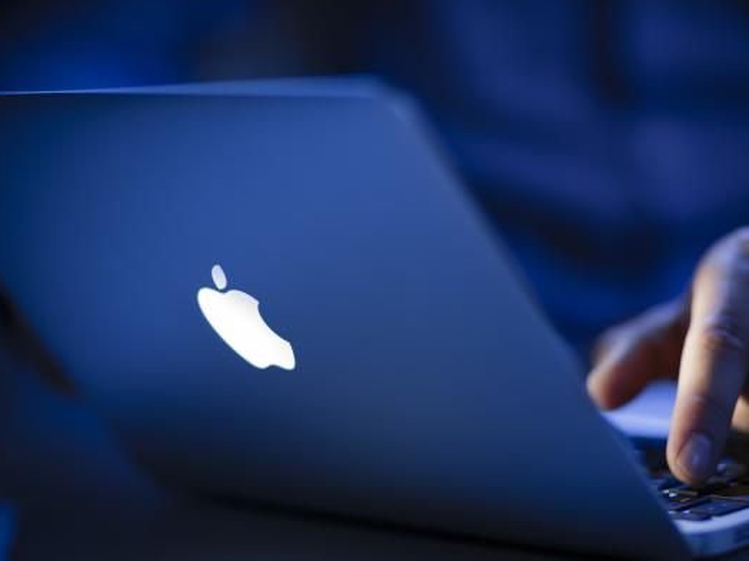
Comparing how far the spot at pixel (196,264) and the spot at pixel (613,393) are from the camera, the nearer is the spot at pixel (196,264).
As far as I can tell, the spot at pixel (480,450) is 50.9 centimetres from the camera.
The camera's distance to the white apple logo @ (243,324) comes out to 54.0 centimetres.
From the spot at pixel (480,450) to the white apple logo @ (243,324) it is 10.8 centimetres.
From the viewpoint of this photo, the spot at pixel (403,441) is 52.8 centimetres away.
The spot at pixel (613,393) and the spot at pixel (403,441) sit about 21.8 centimetres from each other.
